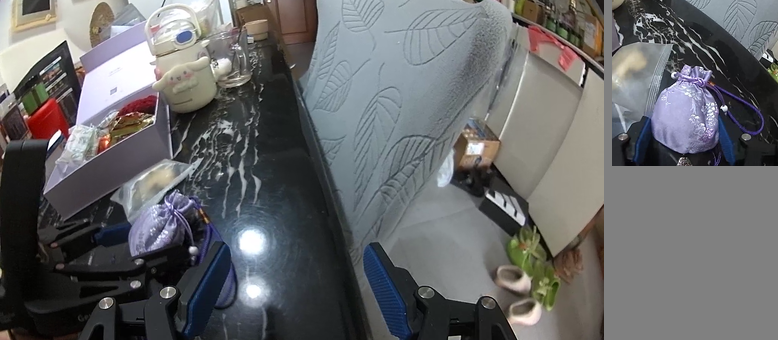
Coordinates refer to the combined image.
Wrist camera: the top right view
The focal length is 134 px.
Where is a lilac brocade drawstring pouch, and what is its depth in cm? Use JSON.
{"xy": [687, 114], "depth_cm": 9.6}
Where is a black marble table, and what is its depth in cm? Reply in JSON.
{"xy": [684, 33], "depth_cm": 20.6}
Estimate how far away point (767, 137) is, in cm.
12.0
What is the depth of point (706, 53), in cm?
18.4
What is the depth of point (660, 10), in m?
0.246
